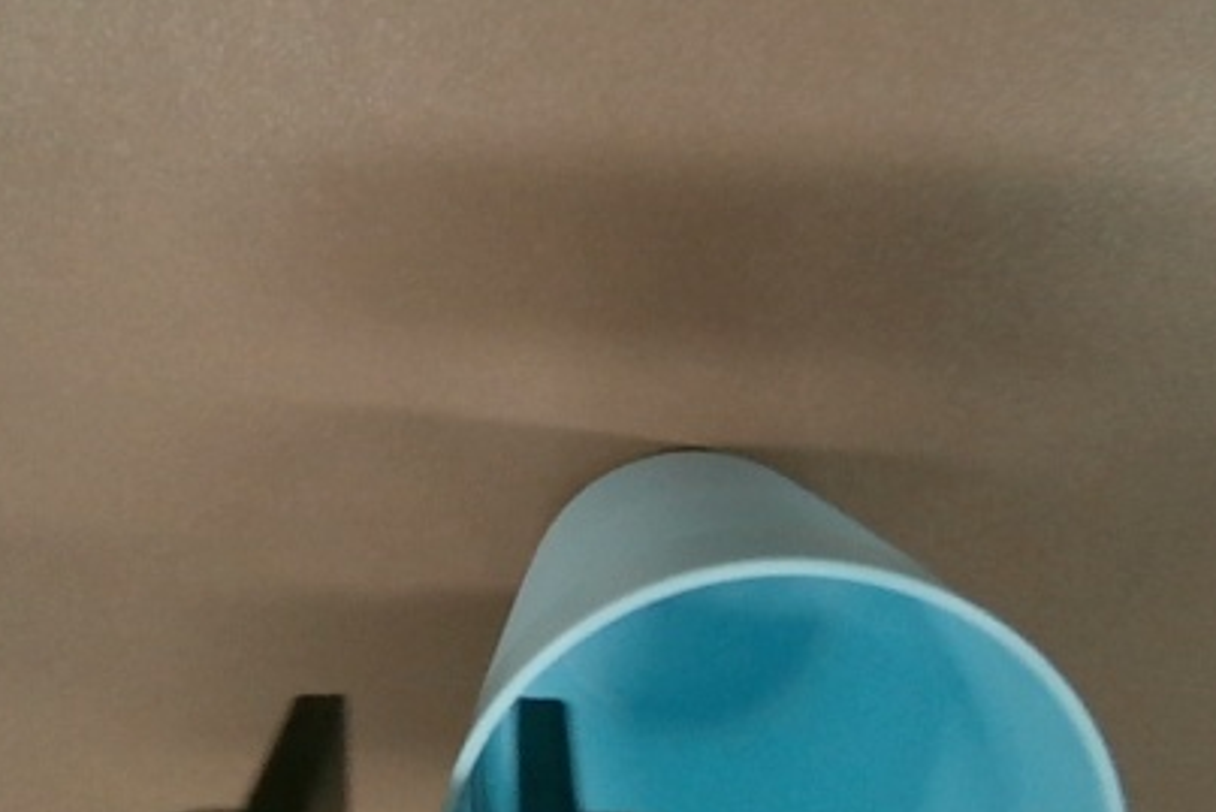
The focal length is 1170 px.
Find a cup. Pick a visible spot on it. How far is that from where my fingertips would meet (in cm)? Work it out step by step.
Where the fingertips would meet: at (425, 811), depth ≈ 16.4 cm
Cup: at (779, 695), depth ≈ 20.6 cm
Forward = object depth - fingertip depth = 20.6 - 16.4 = 4.2 cm
Right of the fingertips ≈ 6.0 cm
Down from the fingertips ≈ -0.4 cm
Total distance = √(forward² + right² + down²) = √(4.2² + 6.0² + (-0.4)²) = 7.3 cm
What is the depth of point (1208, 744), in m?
0.21
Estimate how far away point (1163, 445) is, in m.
0.20
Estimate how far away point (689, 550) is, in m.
0.13
